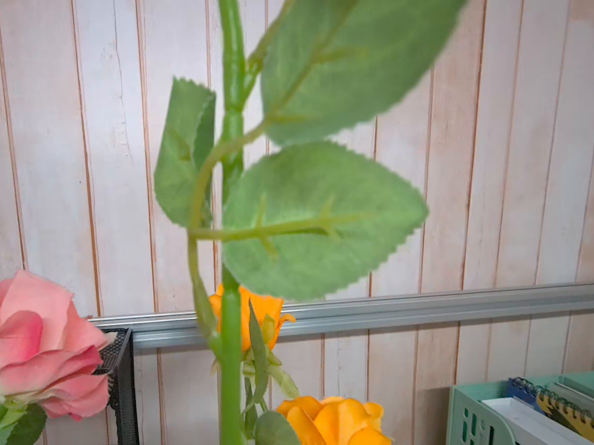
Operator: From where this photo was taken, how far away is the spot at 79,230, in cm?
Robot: Roughly 35.6 cm from the viewpoint.
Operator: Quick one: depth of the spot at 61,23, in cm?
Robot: It's about 34.4 cm away.
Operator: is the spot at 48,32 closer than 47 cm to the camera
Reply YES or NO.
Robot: YES
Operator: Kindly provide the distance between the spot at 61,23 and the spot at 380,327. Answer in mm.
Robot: roughly 500 mm
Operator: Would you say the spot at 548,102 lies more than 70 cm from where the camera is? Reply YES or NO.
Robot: NO
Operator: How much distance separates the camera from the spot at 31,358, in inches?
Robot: It's roughly 5.2 in from the lens.
